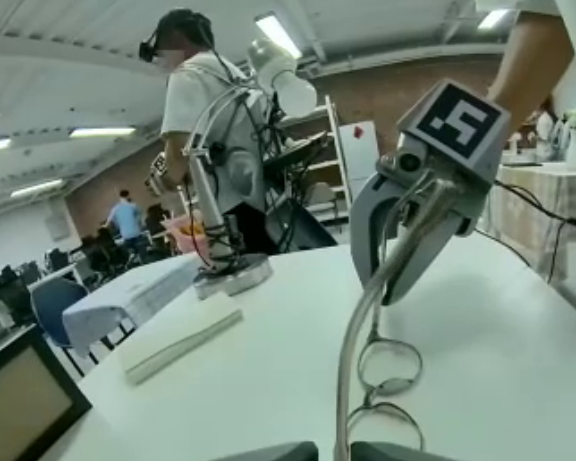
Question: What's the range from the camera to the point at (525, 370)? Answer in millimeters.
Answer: 133 millimeters or so.

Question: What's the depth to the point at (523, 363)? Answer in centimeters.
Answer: Somewhere near 14.0 centimeters.

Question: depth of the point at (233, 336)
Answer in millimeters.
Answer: 308 millimeters from the camera.

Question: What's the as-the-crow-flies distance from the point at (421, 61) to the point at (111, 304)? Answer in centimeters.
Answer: 528.0 centimeters or so.

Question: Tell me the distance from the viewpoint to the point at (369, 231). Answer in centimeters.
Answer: 22.8 centimeters, roughly.

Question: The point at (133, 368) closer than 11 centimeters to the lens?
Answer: No.

